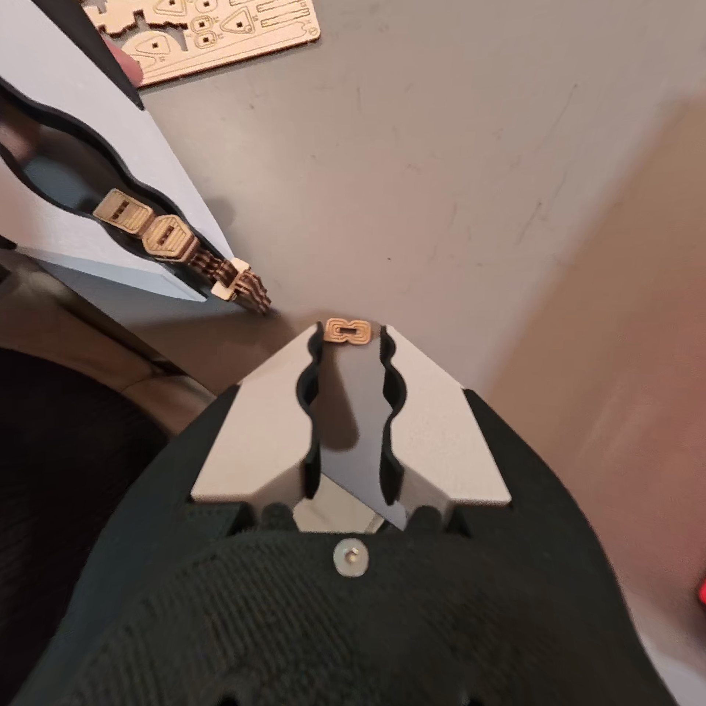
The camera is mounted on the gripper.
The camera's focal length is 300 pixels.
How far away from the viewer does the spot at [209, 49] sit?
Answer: approx. 16.6 centimeters
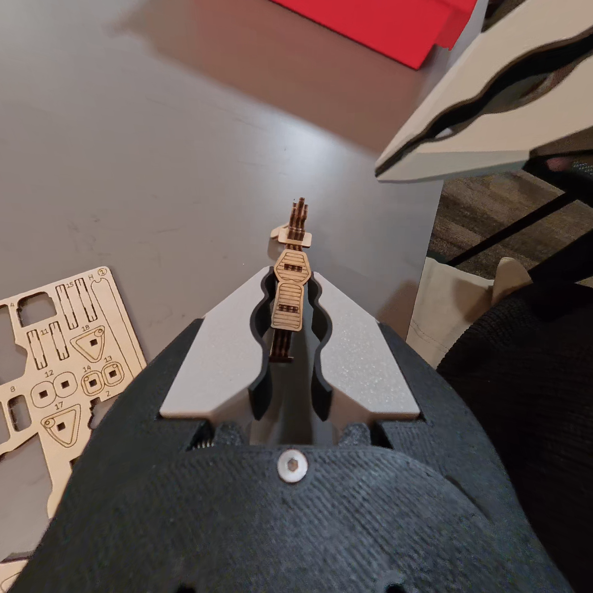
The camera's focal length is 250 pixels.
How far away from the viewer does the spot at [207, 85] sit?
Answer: approx. 21.2 centimeters
